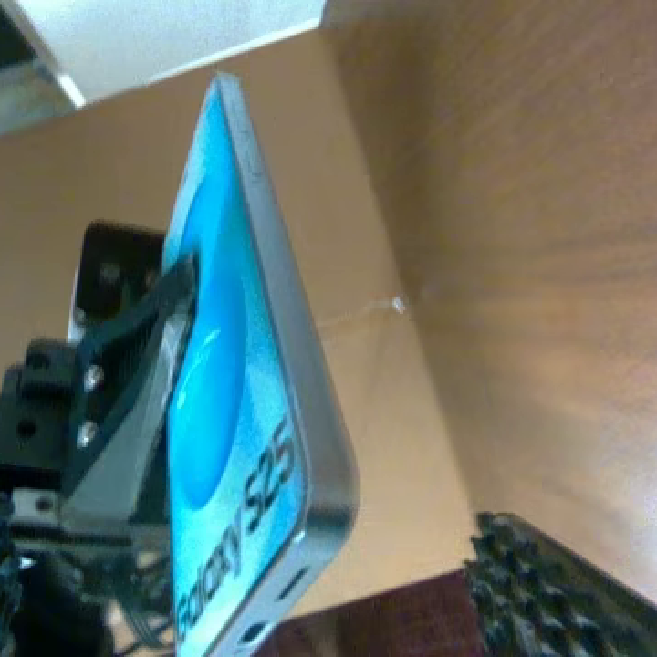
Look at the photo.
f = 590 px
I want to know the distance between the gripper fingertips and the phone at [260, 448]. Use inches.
Approx. 0.7 in.
